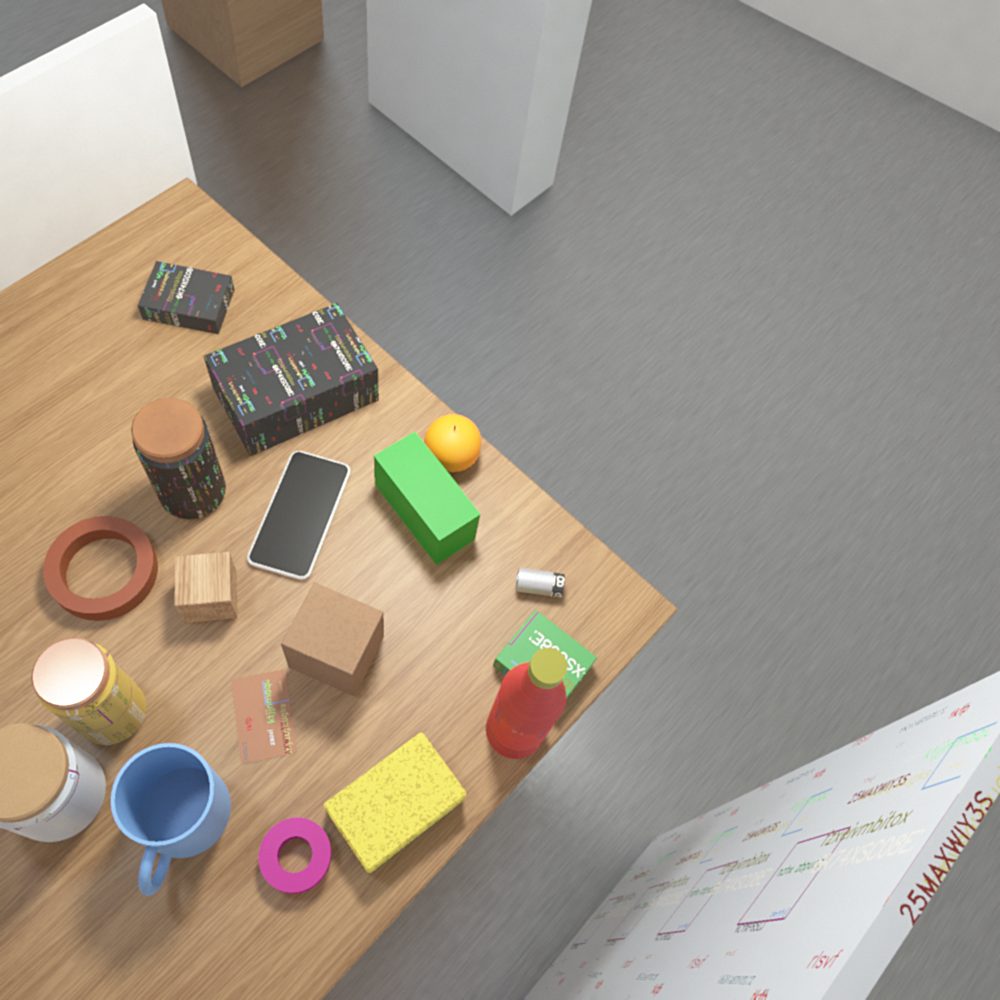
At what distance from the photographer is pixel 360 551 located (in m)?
1.045

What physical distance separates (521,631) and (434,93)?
5.408 ft

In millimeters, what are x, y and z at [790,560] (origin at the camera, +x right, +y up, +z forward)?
(605, -126, 1999)

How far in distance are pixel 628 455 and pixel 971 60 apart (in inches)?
60.07

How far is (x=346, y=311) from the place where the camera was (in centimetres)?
215.4

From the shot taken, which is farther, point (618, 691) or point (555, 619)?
point (618, 691)

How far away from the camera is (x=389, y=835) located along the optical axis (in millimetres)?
886

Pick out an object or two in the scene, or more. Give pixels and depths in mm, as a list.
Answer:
- block [205,587]: 954 mm
- battery [540,582]: 1024 mm

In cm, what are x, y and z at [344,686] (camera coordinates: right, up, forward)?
(-15.5, -18.6, 95.4)

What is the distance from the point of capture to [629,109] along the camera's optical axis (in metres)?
2.532

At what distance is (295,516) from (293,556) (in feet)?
0.155

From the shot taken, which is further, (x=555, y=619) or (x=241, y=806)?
(x=555, y=619)

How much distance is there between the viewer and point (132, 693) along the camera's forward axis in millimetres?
892

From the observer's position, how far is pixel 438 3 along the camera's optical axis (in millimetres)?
2021

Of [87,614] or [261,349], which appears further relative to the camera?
[261,349]

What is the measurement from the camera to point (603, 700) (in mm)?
1826

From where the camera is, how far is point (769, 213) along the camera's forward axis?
7.947 feet

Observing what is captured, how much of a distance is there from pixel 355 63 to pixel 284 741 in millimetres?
2080
